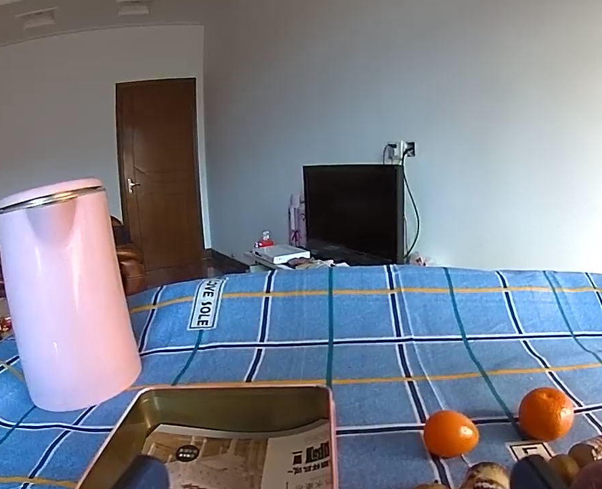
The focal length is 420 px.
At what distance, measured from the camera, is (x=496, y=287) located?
50.3cm

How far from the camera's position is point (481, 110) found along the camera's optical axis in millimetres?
1482

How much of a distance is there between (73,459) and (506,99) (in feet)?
5.362

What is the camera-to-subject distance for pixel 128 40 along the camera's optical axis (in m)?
3.810

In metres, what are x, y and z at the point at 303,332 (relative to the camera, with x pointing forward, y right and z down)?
(0.466, 0.002, 0.101)

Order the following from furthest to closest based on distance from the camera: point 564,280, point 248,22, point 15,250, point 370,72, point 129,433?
1. point 248,22
2. point 370,72
3. point 564,280
4. point 15,250
5. point 129,433

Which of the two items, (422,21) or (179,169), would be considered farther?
(179,169)

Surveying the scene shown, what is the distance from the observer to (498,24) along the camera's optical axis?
4.352ft

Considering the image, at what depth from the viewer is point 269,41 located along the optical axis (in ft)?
9.560

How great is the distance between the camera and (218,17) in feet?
12.398

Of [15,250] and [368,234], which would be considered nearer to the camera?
[15,250]

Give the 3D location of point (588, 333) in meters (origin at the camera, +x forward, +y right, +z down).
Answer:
(0.436, 0.373, 0.097)

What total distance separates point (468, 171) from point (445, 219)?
9.55 inches

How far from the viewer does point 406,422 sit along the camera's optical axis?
0.300 meters

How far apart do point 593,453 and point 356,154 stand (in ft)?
6.916

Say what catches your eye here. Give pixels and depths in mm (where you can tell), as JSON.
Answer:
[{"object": "checked tablecloth", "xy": [418, 325], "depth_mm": 462}, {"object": "open tin", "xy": [333, 474]}]

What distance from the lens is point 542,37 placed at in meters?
1.179

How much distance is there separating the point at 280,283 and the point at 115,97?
4.176 meters
